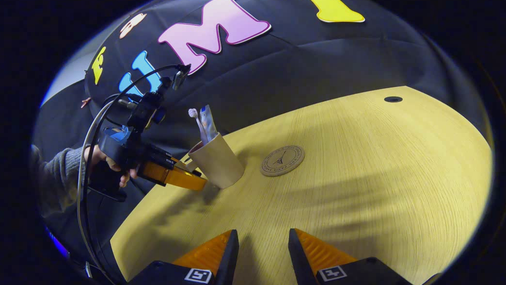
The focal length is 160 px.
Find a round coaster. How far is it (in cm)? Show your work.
Location: (284, 158)
Edge pixels: (261, 171), (303, 150)
Apparent size = sqrt((303 - 261)^2 + (171 - 150)^2) = 47 px
Actual size: about 9.4 cm
Distance from the camera = focal length * actual size / apparent size = 160 * 9.4 / 47 = 32.0 cm
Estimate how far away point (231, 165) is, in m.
0.32
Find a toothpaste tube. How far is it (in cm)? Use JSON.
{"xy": [204, 113], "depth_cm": 28.8}
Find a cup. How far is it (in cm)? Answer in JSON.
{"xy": [213, 157], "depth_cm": 29.1}
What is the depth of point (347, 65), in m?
0.34
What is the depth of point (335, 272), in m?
0.06
